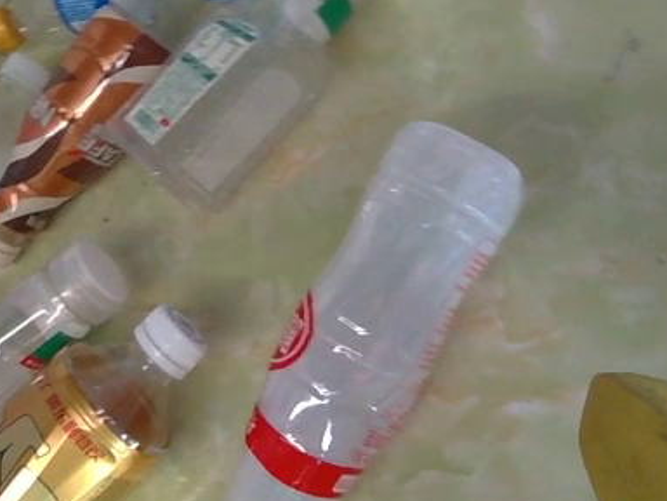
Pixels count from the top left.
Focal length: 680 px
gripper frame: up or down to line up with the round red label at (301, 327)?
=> down
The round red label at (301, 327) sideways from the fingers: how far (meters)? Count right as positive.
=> 0.020
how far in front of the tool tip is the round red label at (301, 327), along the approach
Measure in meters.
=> 0.137
